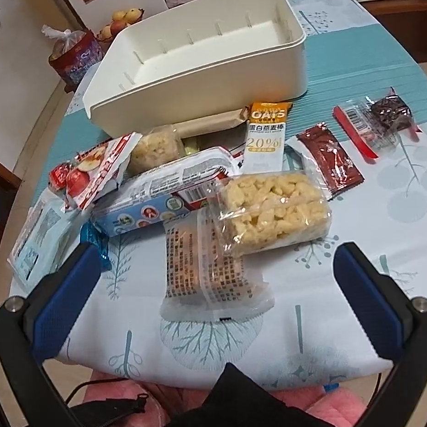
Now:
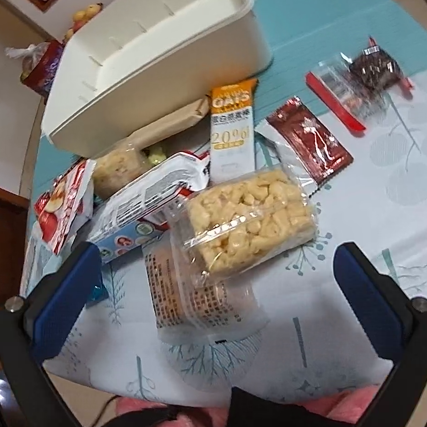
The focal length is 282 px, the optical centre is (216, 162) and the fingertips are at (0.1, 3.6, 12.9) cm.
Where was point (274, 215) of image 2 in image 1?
[298, 206]
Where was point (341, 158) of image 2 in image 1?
[354, 177]
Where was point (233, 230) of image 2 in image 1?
[263, 210]
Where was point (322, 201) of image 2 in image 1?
[333, 209]
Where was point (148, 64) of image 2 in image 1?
[197, 69]
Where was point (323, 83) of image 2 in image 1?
[347, 117]
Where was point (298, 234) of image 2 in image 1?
[314, 227]
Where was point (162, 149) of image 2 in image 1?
[196, 144]
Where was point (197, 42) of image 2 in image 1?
[248, 60]
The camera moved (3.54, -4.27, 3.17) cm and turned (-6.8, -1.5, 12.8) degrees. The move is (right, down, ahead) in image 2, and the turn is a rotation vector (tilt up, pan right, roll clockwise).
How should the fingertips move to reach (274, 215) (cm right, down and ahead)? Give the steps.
Same point in image 1: (298, 206)
Lens distortion: small
With the camera's turn undone = (298, 206) rotated by (6.8, 1.5, -12.8) degrees = (309, 153)
Disparity in y = 153 - 215 = -62 px
Pixels from centre = 153 - 162 = -9 px
Depth = (focal length * move down - pixels from centre * move ahead) / disparity = (282 * (-4.27) - (-9) * 3.17) / (-62) = (-1204.14 - (-28.53)) / (-62) = -1175.61 / (-62) = 19.0 cm
Right of the camera = (x - centre x) * depth / focal length = (274 - 216) * 19.0 / 282 = 3.9 cm
Down from the camera = (y - centre y) * depth / focal length = (215 - 162) * 19.0 / 282 = 3.6 cm
Offset = (right, down, depth) - fingertips = (3.9, 3.6, 19.0) - (0.1, 3.6, 12.9) = (3.8, 0.0, 6.1) cm
Between the fingers? no
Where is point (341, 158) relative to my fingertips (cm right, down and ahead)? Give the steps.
Same point in image 1: (354, 177)
Lens distortion: significant, but it mostly cancels in the depth
With the camera's turn undone = (354, 177) rotated by (6.8, 1.5, -12.8) degrees = (360, 111)
Disparity in y = 111 - 158 = -47 px
Pixels from centre = 111 - 162 = -51 px
Depth = (focal length * move down - pixels from centre * move ahead) / disparity = (282 * (-4.27) - (-51) * 3.17) / (-47) = (-1204.14 - (-161.67)) / (-47) = -1042.47 / (-47) = 22.2 cm
Right of the camera: about 10.5 cm
Down from the camera: about -0.4 cm
Offset = (right, down, depth) - fingertips = (10.5, -0.4, 22.2) - (0.1, 3.6, 12.9) = (10.4, -4.0, 9.3) cm
Between the fingers? no
